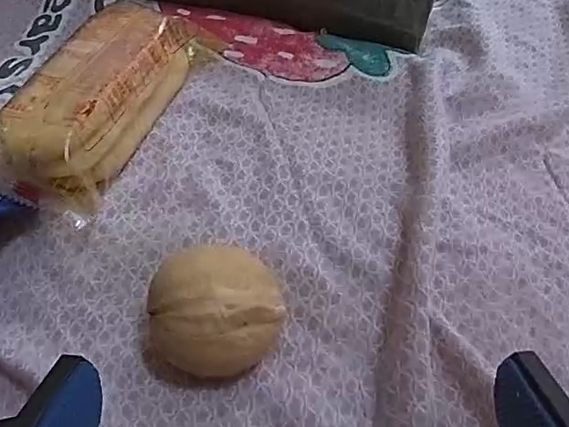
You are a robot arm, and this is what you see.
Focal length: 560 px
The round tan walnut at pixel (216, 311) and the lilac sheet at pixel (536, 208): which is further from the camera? I'd go with the lilac sheet.
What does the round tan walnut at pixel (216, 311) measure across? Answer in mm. Just about 35 millimetres.
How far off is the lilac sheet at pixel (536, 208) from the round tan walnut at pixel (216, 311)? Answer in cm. roughly 11.7 centimetres
